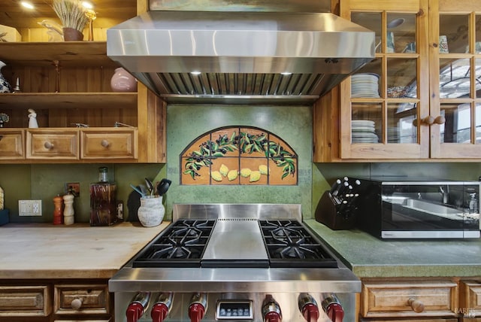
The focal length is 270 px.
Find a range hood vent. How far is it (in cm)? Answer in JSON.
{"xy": [240, 54], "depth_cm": 111.3}
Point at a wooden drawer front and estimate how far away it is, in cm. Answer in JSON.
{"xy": [402, 295], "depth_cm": 113.8}
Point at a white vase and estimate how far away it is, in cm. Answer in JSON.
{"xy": [151, 211], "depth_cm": 160.3}
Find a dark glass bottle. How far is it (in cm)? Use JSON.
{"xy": [103, 200], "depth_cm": 162.2}
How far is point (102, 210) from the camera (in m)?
1.622
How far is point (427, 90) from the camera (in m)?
1.413
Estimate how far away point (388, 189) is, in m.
1.385
